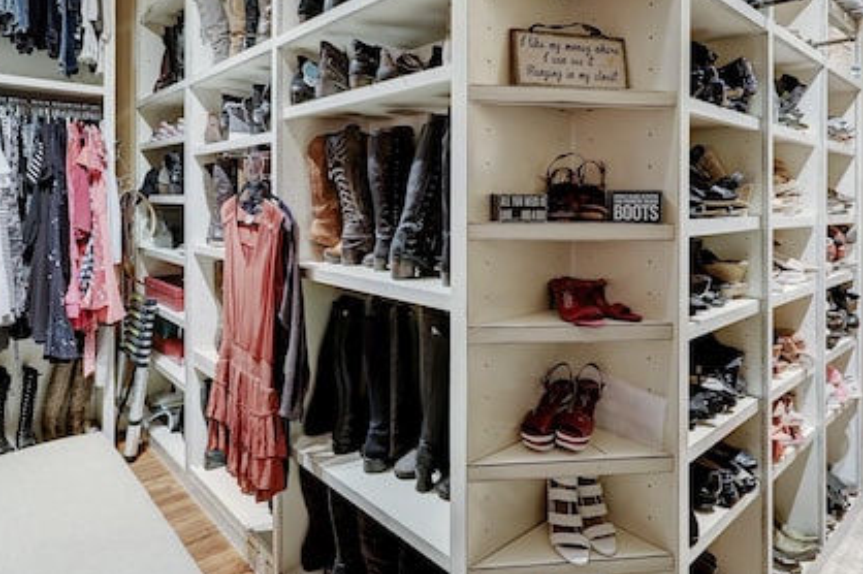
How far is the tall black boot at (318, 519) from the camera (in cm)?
185.4
